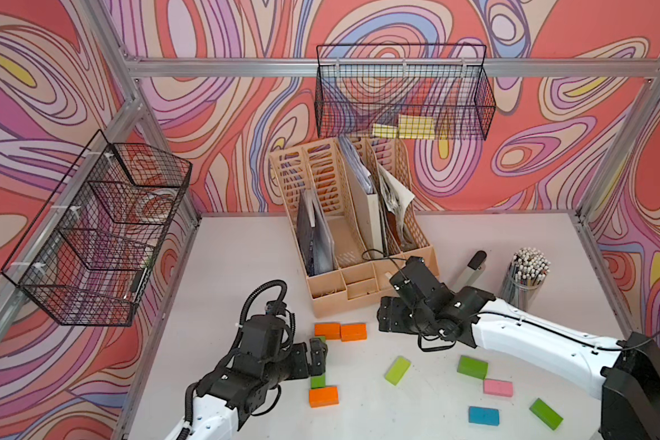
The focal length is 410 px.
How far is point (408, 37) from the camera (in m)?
0.899
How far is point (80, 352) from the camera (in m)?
0.798
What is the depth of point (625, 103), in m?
1.003
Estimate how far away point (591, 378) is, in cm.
47.1
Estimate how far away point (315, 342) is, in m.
0.760
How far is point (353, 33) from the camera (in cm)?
88.9
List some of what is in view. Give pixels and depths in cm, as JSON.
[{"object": "green block", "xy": [468, 365], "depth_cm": 90.5}, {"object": "orange block by organizer", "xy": [331, 330], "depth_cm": 96.3}, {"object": "orange block", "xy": [353, 332], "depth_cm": 96.8}, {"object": "orange block", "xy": [325, 397], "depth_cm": 89.0}, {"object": "grey stapler", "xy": [474, 271], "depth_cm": 105.3}, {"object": "pink block", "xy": [491, 387], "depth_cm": 89.4}]
